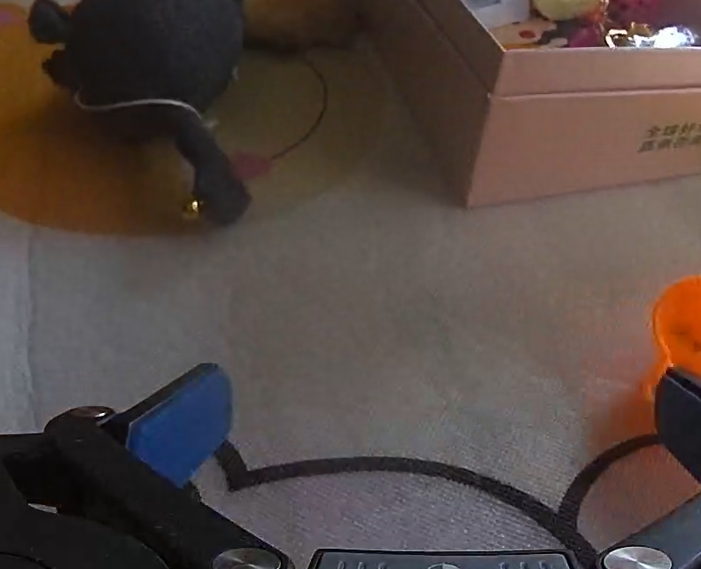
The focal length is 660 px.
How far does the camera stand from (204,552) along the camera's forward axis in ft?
0.228

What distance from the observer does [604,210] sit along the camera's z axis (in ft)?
0.823

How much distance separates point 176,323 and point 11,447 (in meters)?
0.118

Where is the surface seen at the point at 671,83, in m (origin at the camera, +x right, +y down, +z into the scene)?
(0.121, -0.075, 0.224)

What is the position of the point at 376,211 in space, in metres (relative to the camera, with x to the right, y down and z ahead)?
(0.009, -0.027, 0.244)

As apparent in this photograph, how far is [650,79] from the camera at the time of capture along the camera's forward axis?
0.219 metres

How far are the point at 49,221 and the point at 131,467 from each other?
17.4 centimetres

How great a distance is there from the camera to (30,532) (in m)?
0.067

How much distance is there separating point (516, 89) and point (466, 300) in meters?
0.072

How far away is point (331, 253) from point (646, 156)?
5.33 inches

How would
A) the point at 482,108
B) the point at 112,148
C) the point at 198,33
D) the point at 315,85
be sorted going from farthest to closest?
the point at 315,85, the point at 112,148, the point at 198,33, the point at 482,108

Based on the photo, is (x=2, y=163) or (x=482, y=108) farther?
(x=2, y=163)

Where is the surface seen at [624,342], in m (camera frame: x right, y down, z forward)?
(0.091, 0.021, 0.208)

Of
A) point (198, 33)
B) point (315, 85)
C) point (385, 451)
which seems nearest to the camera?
point (385, 451)

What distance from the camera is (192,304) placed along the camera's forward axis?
0.211 m

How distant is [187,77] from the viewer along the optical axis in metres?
0.237

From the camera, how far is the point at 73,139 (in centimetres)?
25.9

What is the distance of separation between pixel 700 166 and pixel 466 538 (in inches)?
7.89

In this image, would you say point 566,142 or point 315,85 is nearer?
point 566,142

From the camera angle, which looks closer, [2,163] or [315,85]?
[2,163]

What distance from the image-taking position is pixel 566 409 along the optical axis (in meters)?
0.191

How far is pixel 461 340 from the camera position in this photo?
0.207 metres

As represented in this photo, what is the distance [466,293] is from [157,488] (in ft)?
0.509
